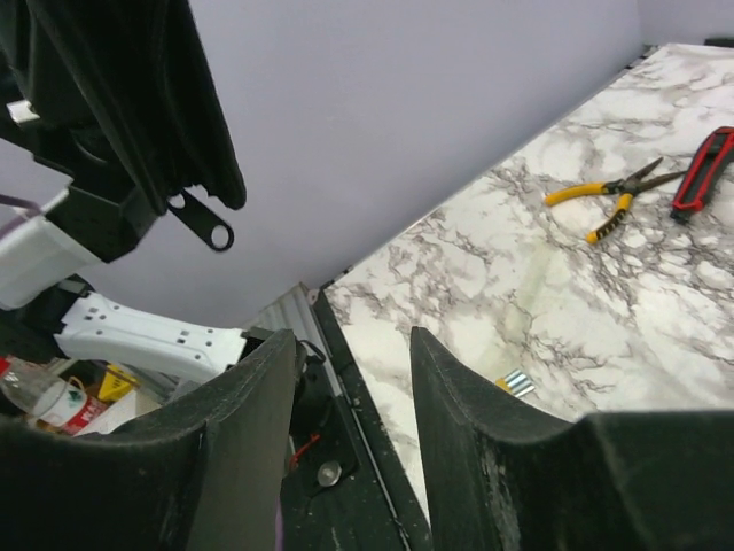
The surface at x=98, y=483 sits 4.5 centimeters from the camera.
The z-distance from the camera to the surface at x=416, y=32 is 65.8 centimeters.
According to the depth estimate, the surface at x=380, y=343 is 61.2 centimeters from the camera.
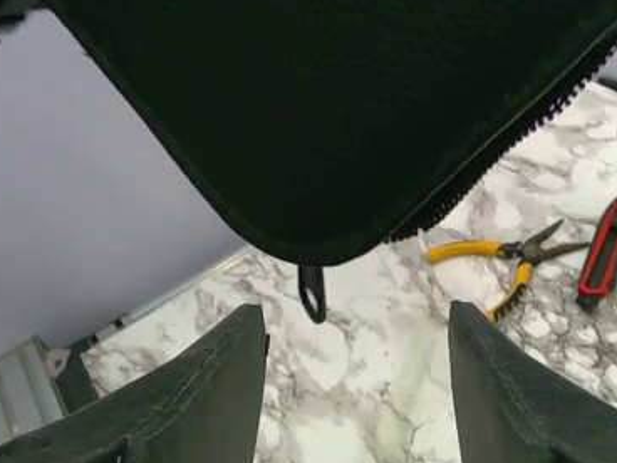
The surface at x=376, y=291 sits 66.6 centimeters from the camera.
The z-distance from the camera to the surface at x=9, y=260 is 68.2 centimeters.
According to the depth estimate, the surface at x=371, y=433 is 55.1 centimeters from the camera.
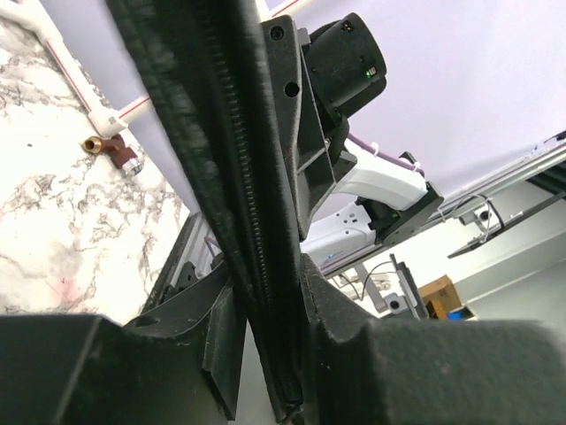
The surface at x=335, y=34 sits 26.3 centimeters from the camera.
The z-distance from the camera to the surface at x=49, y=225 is 40.4 centimeters.
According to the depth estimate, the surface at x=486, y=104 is 76.4 centimeters from the camera.
